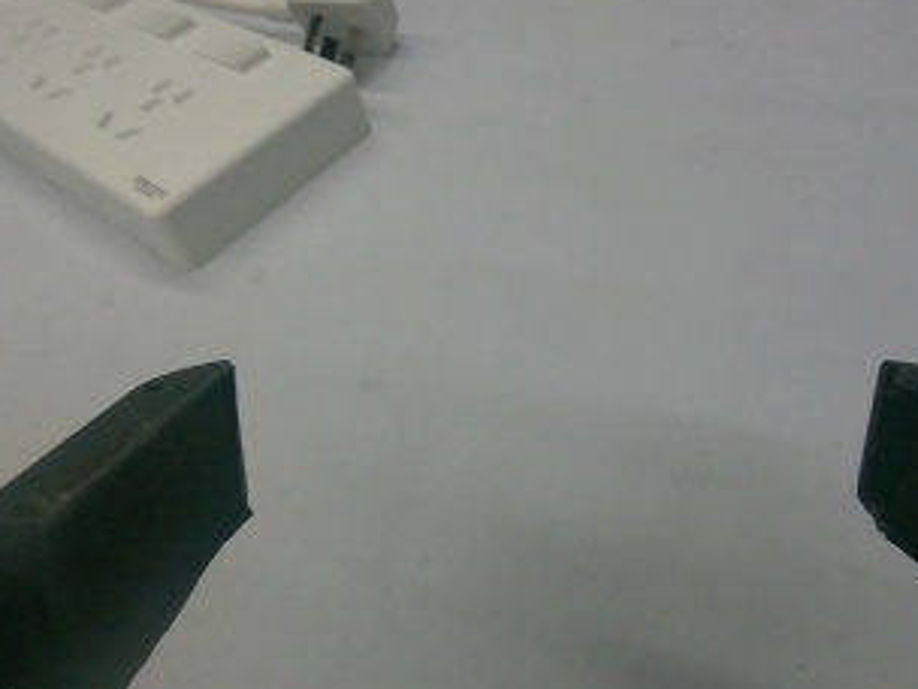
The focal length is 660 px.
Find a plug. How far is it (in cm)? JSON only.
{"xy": [354, 37], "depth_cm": 25.7}
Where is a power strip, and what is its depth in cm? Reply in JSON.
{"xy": [170, 113], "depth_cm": 21.9}
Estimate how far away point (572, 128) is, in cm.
23.6
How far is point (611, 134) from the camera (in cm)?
23.3
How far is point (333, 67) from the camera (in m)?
0.23
